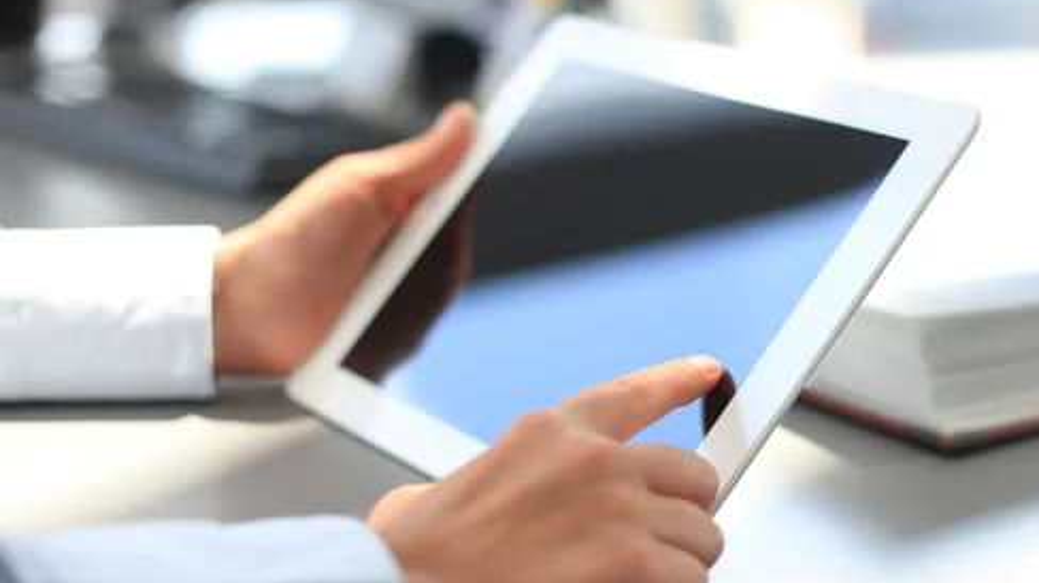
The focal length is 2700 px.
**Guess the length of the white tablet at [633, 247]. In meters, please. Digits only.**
0.27

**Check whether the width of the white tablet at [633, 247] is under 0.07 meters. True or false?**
False

